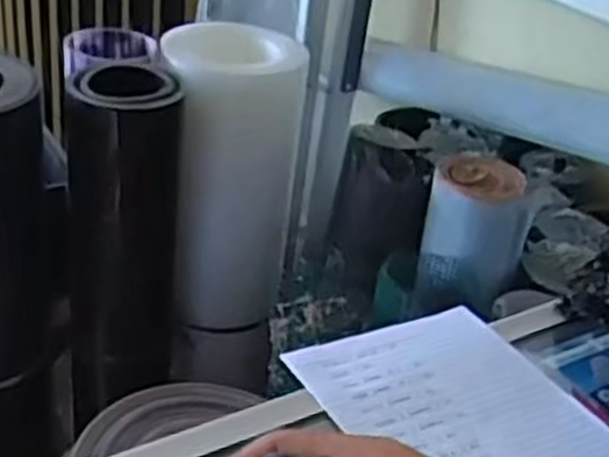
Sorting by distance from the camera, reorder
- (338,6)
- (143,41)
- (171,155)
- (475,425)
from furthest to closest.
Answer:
1. (338,6)
2. (143,41)
3. (171,155)
4. (475,425)

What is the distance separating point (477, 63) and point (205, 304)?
2.278 ft

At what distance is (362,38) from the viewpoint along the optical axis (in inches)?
72.30

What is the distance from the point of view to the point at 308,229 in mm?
1951

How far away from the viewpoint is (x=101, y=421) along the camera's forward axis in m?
0.892

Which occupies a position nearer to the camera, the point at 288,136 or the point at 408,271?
the point at 408,271

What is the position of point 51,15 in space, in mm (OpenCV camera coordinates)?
(-667, -561, 2366)

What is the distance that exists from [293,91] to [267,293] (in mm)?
370

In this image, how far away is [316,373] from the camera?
26.55 inches

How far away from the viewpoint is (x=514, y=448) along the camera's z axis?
627 mm

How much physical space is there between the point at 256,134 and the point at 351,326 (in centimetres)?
54.9

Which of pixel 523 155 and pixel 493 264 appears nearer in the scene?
pixel 493 264

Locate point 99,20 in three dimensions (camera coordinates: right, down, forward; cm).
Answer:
(-55.6, -56.4, 243.7)

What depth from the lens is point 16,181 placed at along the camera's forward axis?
1214mm

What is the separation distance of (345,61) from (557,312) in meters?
1.145

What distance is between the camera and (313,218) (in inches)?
77.77

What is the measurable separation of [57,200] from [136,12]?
122.8 centimetres

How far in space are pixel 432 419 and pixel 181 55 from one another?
92.3cm

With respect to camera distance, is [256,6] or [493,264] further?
[256,6]

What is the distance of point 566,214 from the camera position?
52.32 inches

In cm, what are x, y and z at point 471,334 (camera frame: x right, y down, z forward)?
(13.4, 8.5, 73.8)

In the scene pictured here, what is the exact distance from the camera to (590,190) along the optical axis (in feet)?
4.608

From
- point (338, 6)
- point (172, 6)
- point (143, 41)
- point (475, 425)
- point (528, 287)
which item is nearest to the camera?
point (475, 425)
